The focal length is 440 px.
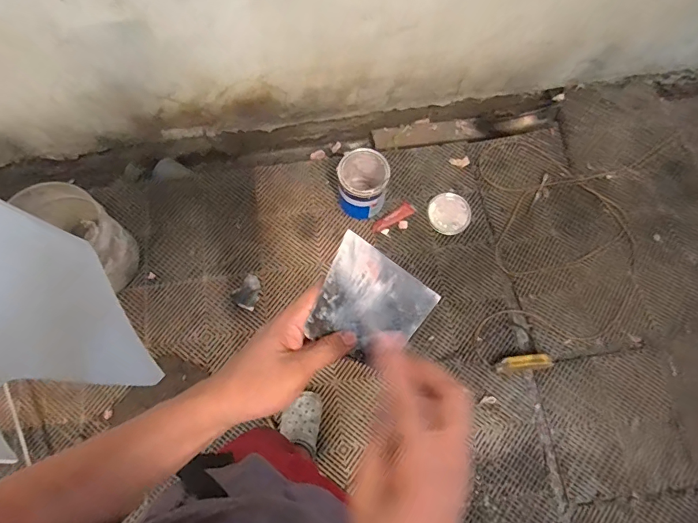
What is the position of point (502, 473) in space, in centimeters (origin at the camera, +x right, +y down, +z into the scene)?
(46.8, 64.5, 134.9)

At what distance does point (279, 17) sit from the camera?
1223mm

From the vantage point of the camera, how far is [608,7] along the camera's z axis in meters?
1.34

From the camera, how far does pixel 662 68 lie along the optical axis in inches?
64.89

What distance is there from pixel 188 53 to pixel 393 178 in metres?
0.78

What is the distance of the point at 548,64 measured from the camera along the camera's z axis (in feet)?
5.10

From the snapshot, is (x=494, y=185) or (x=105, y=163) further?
(x=105, y=163)

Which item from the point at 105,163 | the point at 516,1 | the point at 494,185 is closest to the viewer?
the point at 516,1

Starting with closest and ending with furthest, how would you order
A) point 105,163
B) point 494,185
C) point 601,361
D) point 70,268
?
point 70,268 < point 601,361 < point 494,185 < point 105,163

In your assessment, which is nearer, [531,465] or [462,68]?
[531,465]

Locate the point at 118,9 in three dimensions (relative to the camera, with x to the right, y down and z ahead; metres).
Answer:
(-0.580, -0.636, 1.117)

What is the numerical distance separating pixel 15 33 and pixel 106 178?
2.351ft

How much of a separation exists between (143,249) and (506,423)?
4.355 feet

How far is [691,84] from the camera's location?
1.79 metres

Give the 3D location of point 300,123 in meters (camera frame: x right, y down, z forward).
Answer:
(-0.188, -0.532, 1.708)

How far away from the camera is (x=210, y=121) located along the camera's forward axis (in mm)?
1629

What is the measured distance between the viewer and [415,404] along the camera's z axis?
0.964 ft

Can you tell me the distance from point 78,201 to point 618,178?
5.941 feet

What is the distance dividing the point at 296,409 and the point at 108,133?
3.850 ft

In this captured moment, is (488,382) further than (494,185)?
No

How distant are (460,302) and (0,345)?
4.033 feet

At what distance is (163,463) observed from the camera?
35.4 centimetres

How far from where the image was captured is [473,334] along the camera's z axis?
144.6 centimetres
